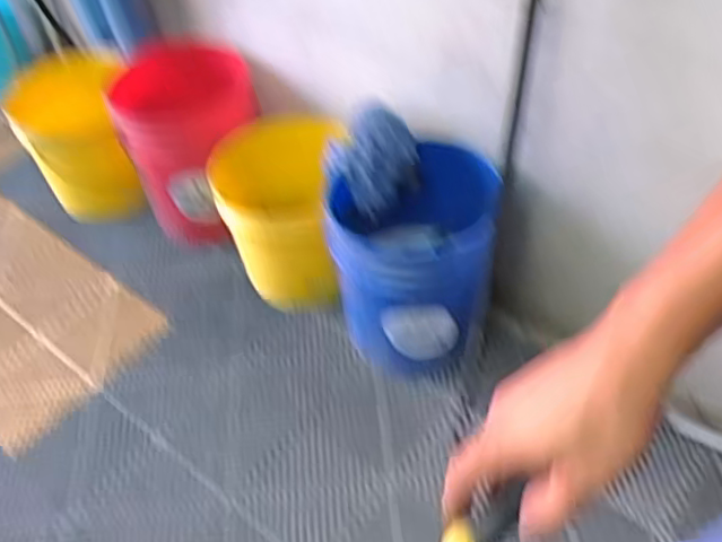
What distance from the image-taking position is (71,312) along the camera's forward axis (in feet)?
5.359

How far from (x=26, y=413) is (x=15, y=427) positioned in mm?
32

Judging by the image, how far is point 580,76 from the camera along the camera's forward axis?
1096 millimetres

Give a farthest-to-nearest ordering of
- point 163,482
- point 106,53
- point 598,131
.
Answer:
point 106,53 → point 163,482 → point 598,131

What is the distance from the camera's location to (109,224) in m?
1.771

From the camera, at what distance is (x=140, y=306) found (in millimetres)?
1639

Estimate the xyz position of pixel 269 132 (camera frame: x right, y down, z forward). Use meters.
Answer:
(-0.174, -0.263, 1.419)

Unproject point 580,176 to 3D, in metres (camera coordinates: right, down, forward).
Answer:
(0.368, -0.158, 1.254)

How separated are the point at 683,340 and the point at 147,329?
1.382m

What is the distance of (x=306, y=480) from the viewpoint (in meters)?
1.326

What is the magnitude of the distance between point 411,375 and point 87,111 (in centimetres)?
99.2

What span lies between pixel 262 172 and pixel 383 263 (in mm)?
352

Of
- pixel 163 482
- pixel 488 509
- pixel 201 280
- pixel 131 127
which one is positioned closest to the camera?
pixel 488 509

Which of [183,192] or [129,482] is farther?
[183,192]

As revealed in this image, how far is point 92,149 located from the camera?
168.3 centimetres

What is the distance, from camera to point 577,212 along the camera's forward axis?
1.317m

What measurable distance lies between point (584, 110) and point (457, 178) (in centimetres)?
24.5

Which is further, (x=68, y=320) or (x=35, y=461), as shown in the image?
(x=68, y=320)

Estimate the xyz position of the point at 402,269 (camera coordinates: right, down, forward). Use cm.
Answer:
(6.6, -0.3, 117.8)

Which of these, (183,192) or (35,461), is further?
(183,192)

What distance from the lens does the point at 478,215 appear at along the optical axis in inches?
49.90

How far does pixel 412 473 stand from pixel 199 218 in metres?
0.741

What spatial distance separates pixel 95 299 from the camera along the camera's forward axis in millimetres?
1651
